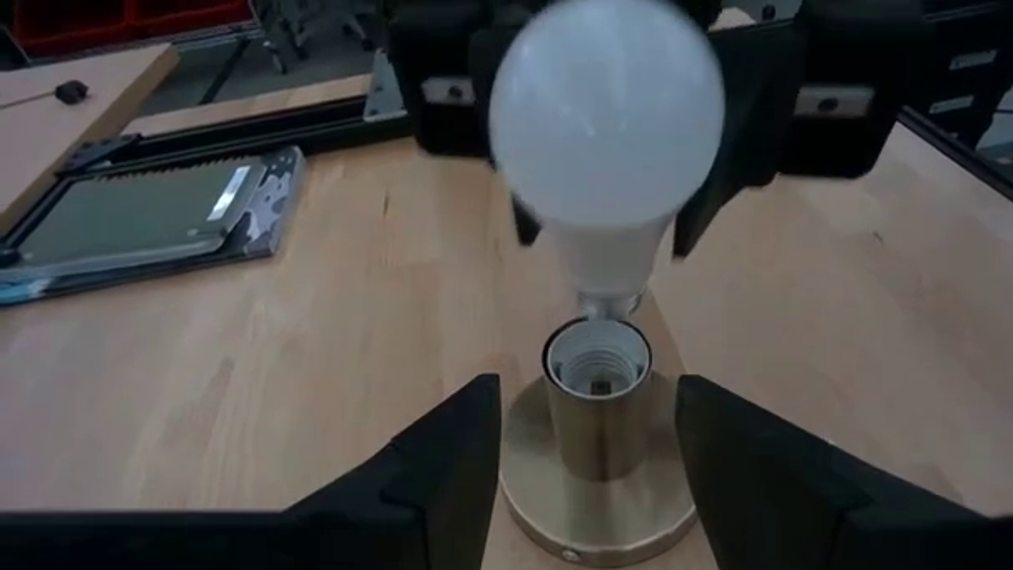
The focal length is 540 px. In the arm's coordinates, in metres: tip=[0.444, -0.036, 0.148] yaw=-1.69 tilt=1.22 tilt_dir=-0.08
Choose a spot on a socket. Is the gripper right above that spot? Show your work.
Socket: at (597, 371)
Going straight down, the gripper lands: below the picture
Gap right in the picture ≈ 0.004 m
Gap up in the picture ≈ 0.067 m
Picture right, in the arm's axes = (cos(yaw), sin(yaw)) = (cos(-1.69), sin(-1.69)) = (-0.119, -0.993)
Picture up, in the arm's axes = (-sin(yaw), cos(yaw)) = (0.993, -0.119)
Move = gap right · picture right + gap up · picture up = 0.004 · (-0.119, -0.993) + 0.067 · (0.993, -0.119) = (0.066, -0.012) m
Goal = tip + move = (0.444, -0.036) + (0.066, -0.012) = (0.510, -0.048) m
Length of the move = √(0.066² + (-0.012)²) = 0.067 m
Lined up (within 0.02 m)? 0.067 ≥ 0.02, so no
